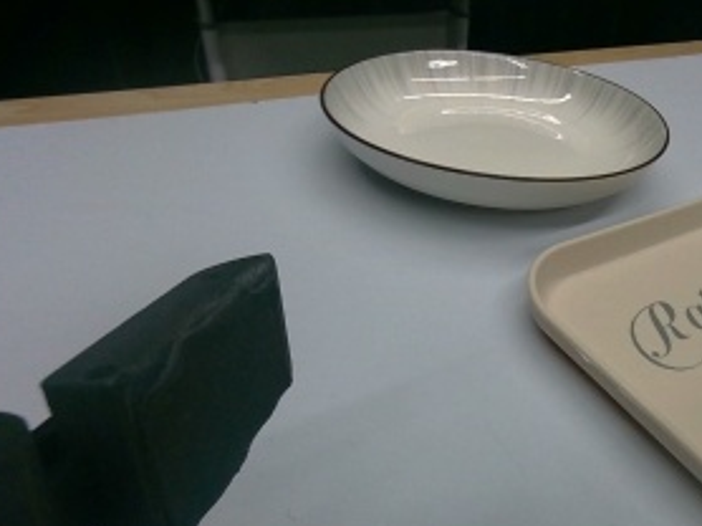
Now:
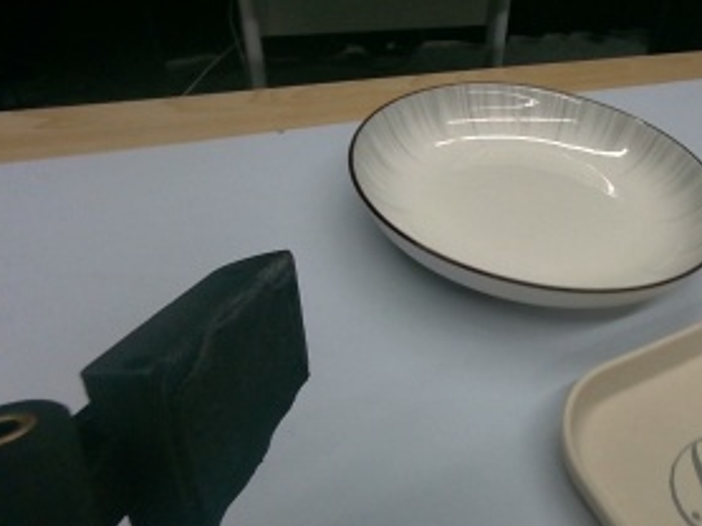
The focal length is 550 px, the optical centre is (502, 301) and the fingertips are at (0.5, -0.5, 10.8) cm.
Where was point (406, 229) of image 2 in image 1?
[377, 144]
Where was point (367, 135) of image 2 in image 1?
[336, 86]
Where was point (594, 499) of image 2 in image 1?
[561, 335]
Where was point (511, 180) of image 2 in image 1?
[472, 131]
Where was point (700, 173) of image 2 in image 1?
[643, 108]
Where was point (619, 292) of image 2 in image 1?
[576, 181]
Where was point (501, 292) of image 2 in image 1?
[469, 192]
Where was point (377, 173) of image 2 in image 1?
[348, 117]
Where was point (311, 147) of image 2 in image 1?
[286, 114]
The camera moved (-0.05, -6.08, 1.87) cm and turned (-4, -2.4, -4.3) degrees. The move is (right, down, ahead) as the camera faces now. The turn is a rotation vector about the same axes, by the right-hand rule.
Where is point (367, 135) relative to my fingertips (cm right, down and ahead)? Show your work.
In image 1: (336, 86)
Lens distortion: small
With the camera's turn undone = (336, 86) rotated by (4, 2.4, 4.3) degrees = (374, 32)
Parallax in y = 32 - 135 = -103 px
Pixels from centre = 32 - 301 = -269 px
Depth = (focal length · move down - pixels from centre · move ahead) / parallax = (550 · (-6.08) - (-269) · 1.87) / (-103) = (-3344 - (-503.03)) / (-103) = -2840.97 / (-103) = 27.6 cm
Right of the camera = (x - centre x) · depth / focal length = (367 - 502) · 27.6 / 550 = -6.8 cm
Down from the camera = (y - centre y) · depth / focal length = (135 - 301) · 27.6 / 550 = -8.3 cm
From the fingertips = (right, down, depth) - fingertips = (-6.8, -8.3, 27.6) - (0.5, -0.5, 10.8) = (-7.3, -7.8, 16.8) cm
Would the fingertips close on that exact spot? no
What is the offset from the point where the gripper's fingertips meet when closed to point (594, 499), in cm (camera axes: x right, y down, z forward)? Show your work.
In image 1: (561, 335)
Lens distortion: small
With the camera's turn undone = (561, 335) rotated by (4, 2.4, 4.3) degrees = (583, 302)
Parallax in y = 302 - 499 = -197 px
Pixels from centre = 302 - 301 = 1 px
Depth = (focal length · move down - pixels from centre · move ahead) / parallax = (550 · (-6.08) - 1 · 1.87) / (-197) = (-3344 - 1.87) / (-197) = -3345.87 / (-197) = 17.0 cm
Right of the camera = (x - centre x) · depth / focal length = (594 - 502) · 17.0 / 550 = 2.8 cm
Down from the camera = (y - centre y) · depth / focal length = (499 - 301) · 17.0 / 550 = 6.1 cm
From the fingertips = (right, down, depth) - fingertips = (2.8, 6.1, 17.0) - (0.5, -0.5, 10.8) = (2.3, 6.6, 6.2) cm
Would the fingertips close on that exact spot? no
